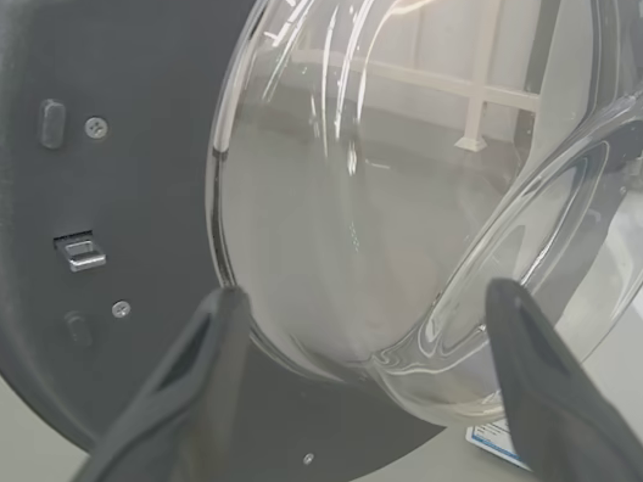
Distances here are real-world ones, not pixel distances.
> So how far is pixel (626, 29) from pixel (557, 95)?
Looks like 2.1 in.
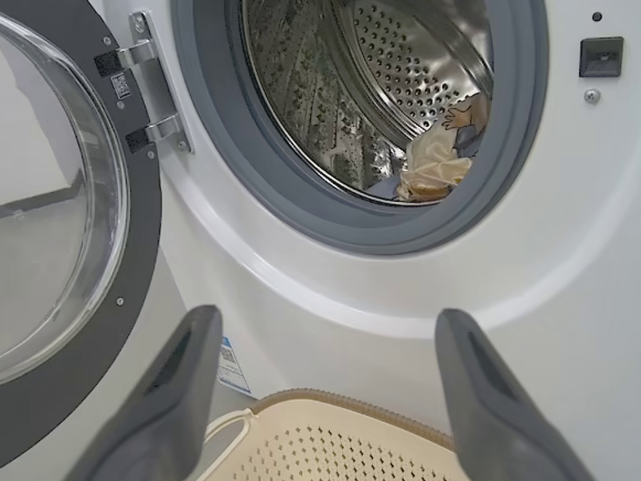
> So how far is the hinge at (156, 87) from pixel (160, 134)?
Looks like 1.7 in.
